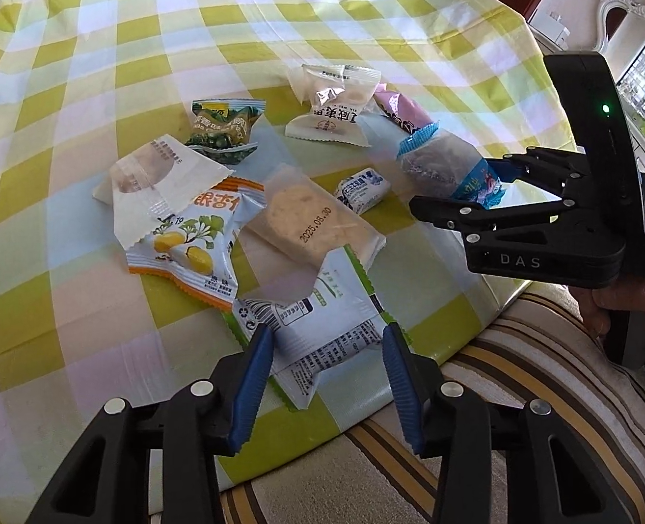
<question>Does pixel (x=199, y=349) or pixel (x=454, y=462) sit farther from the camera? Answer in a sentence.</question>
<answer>Ranking pixel (x=199, y=349) and pixel (x=454, y=462) by depth, the farther comes out as pixel (x=199, y=349).</answer>
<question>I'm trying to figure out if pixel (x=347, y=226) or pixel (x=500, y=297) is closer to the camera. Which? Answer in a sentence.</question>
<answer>When pixel (x=347, y=226) and pixel (x=500, y=297) are compared by distance to the camera, the closer is pixel (x=347, y=226).</answer>
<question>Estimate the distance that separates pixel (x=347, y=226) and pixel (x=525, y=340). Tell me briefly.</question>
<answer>The 3D distance between pixel (x=347, y=226) and pixel (x=525, y=340) comes to 5.3in.</answer>
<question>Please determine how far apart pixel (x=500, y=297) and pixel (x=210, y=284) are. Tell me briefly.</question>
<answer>Straight-line distance, pixel (x=500, y=297) to pixel (x=210, y=284): 7.4in.</answer>
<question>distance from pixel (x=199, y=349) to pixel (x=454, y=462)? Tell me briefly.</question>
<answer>The estimated distance from pixel (x=454, y=462) to pixel (x=199, y=349) is 4.5in.</answer>
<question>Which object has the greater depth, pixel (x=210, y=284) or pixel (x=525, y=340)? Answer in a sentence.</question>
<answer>Measured from the camera, the farther of pixel (x=210, y=284) and pixel (x=525, y=340) is pixel (x=525, y=340).</answer>
